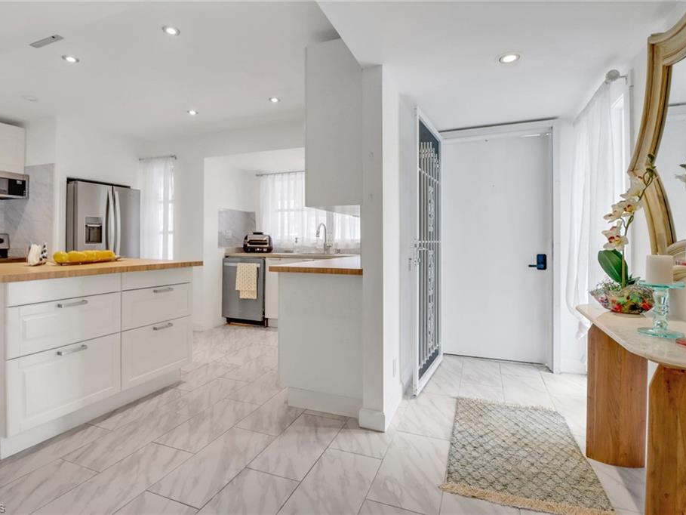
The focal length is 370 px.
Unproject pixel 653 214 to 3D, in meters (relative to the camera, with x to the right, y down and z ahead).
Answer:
(1.49, -0.21, 1.78)

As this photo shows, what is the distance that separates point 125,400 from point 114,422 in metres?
0.26

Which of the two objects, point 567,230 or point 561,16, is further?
point 567,230

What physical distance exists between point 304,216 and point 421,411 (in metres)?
3.43

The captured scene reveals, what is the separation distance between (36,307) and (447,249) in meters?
3.20

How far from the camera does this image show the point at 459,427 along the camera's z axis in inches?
86.7

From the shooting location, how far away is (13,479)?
1.64 metres

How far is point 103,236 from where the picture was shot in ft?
14.5

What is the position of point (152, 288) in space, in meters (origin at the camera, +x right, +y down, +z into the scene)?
(-1.34, 0.22, 2.56)

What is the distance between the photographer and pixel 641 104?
204 cm

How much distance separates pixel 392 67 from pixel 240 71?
4.73 feet

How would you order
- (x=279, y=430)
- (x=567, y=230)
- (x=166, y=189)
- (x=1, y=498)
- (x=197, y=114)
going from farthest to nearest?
1. (x=166, y=189)
2. (x=197, y=114)
3. (x=567, y=230)
4. (x=279, y=430)
5. (x=1, y=498)

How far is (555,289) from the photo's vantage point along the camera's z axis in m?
3.21

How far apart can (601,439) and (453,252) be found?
2028 millimetres

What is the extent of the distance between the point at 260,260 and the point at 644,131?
3947 mm

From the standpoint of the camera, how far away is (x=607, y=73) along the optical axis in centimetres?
222

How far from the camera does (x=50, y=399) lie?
194 centimetres

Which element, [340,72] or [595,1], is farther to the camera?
[340,72]

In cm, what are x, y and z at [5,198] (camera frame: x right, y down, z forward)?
(-394, -68, 421)

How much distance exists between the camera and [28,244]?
429 centimetres

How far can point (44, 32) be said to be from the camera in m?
2.09

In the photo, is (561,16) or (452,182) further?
(452,182)

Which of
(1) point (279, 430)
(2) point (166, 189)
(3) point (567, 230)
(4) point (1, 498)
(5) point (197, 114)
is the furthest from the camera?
(2) point (166, 189)
